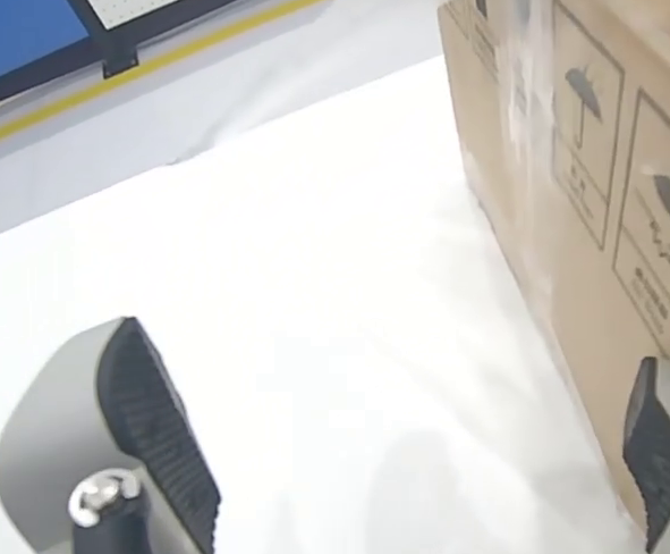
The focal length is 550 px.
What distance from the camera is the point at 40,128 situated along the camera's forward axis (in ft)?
6.696

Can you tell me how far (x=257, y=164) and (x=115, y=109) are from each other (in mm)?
1805

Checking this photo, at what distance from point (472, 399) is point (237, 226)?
18.7 cm

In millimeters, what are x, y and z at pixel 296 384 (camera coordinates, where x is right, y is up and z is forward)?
(-18, -51, 261)

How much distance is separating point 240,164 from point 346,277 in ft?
0.448

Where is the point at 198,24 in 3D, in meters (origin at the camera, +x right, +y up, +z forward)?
(-0.510, 0.951, 2.222)

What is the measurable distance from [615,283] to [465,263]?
14.5 cm

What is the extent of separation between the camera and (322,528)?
212 mm

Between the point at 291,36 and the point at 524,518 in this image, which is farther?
the point at 291,36

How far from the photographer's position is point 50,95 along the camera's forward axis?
2.193 metres

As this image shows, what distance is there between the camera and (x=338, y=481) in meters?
0.223

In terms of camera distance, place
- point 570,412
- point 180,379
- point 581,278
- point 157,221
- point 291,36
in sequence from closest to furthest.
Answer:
1. point 581,278
2. point 570,412
3. point 180,379
4. point 157,221
5. point 291,36

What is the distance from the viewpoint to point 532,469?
19.8 centimetres

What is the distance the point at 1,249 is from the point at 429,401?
33.4 centimetres

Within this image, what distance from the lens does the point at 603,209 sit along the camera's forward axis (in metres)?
0.122

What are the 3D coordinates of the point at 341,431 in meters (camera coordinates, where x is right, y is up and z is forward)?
(0.003, -0.068, 0.237)

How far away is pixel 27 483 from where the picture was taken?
3.35 inches

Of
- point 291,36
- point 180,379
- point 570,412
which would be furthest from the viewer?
point 291,36

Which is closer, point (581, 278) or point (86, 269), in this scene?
point (581, 278)

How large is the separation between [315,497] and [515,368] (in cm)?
10.2

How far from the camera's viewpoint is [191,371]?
0.940 ft

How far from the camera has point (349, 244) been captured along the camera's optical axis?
307 mm

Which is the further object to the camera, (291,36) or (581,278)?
(291,36)
